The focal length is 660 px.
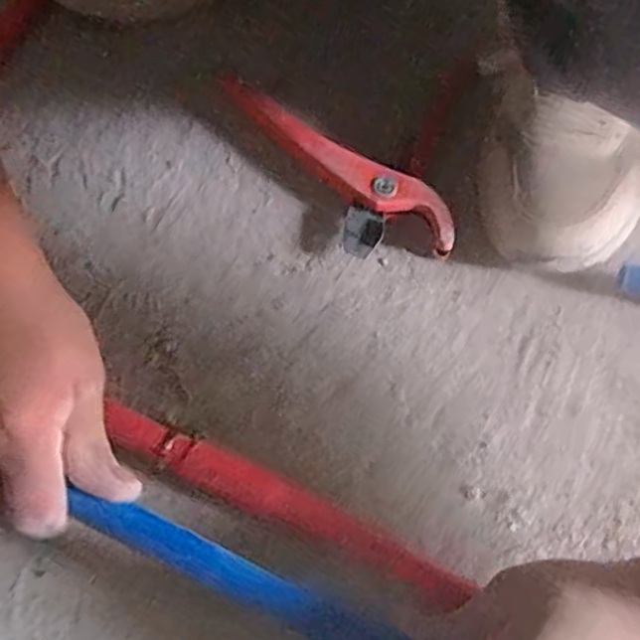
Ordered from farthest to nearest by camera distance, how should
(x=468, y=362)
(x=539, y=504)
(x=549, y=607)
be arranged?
(x=468, y=362) → (x=539, y=504) → (x=549, y=607)

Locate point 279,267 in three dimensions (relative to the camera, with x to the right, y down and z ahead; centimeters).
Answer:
(-2.7, -3.5, 44.9)

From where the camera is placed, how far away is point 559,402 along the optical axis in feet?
1.358

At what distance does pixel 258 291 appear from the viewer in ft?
1.445

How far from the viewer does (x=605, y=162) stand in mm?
433

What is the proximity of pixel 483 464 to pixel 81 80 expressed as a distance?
0.400 meters

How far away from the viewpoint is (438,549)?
0.369 m

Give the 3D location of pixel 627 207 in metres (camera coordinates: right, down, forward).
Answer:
(0.204, -0.075, 0.441)

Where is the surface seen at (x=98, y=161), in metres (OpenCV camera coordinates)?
(-0.160, -0.115, 0.480)

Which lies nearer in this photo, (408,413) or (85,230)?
(408,413)

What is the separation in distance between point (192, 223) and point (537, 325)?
244mm

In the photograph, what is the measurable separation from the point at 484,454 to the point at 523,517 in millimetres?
41

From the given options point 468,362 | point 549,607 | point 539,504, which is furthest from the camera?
point 468,362

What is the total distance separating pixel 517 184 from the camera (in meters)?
0.437

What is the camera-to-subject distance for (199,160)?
48.5cm

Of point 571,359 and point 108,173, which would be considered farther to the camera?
point 108,173

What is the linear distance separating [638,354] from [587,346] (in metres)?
0.033

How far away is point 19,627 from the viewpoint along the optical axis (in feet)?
1.132

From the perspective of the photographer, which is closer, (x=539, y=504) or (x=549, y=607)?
(x=549, y=607)

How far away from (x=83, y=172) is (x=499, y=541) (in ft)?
1.207

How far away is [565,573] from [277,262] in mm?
256

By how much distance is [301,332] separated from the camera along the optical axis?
1.403ft

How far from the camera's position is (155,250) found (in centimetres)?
45.0
